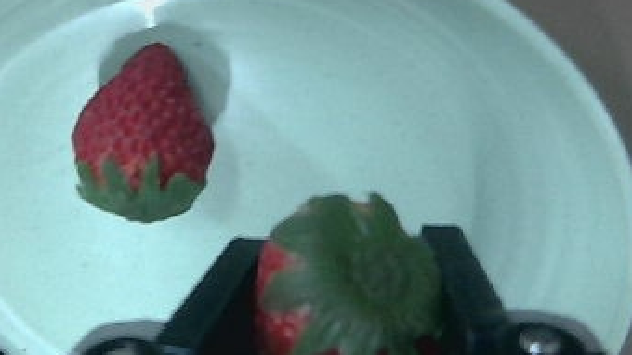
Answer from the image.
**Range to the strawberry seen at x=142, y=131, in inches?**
7 in from the camera.

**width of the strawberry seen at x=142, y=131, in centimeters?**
Just about 3 cm.

